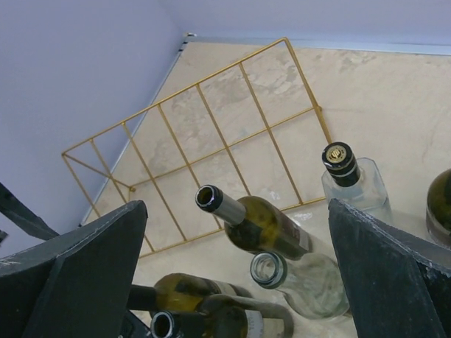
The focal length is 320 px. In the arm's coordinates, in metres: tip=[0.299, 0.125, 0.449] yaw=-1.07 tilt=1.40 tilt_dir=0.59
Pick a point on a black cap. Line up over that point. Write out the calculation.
Black cap: at (337, 155)
Going straight down, the gripper lands at: (372, 320)
Error right in the picture: about 0.033 m, ignoring height (the point only appears left of the landing spot because of the viewpoint)
Error up in the picture: about 0.113 m
Picture right, in the arm's axes = (cos(yaw), sin(yaw)) = (cos(-1.07), sin(-1.07)) = (0.480, -0.877)
Picture up, in the arm's axes = (-sin(yaw), cos(yaw)) = (0.877, 0.480)
Move = error right * picture right + error up * picture up = 0.033 * (0.480, -0.877) + 0.113 * (0.877, 0.480) = (0.115, 0.025) m
Target = tip + move = (0.299, 0.125) + (0.115, 0.025) = (0.414, 0.150) m
Length of the move = sqrt(0.115^2 + 0.025^2) = 0.118 m
Lined up before moving (within 0.02 m)? 0.118 >= 0.02, so no
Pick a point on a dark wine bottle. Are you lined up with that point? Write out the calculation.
Dark wine bottle: at (178, 291)
Going straight down, the gripper lands at: (372, 320)
Error right in the picture: about -0.200 m
Error up in the picture: about 0.024 m
Picture right, in the arm's axes = (cos(yaw), sin(yaw)) = (cos(-1.07), sin(-1.07)) = (0.480, -0.877)
Picture up, in the arm's axes = (-sin(yaw), cos(yaw)) = (0.877, 0.480)
Move = error right * picture right + error up * picture up = -0.200 * (0.480, -0.877) + 0.024 * (0.877, 0.480) = (-0.075, 0.187) m
Target = tip + move = (0.299, 0.125) + (-0.075, 0.187) = (0.224, 0.312) m
Length of the move = sqrt((-0.075)^2 + 0.187^2) = 0.201 m
Lined up (within 0.02 m)? 0.201 >= 0.02, so no
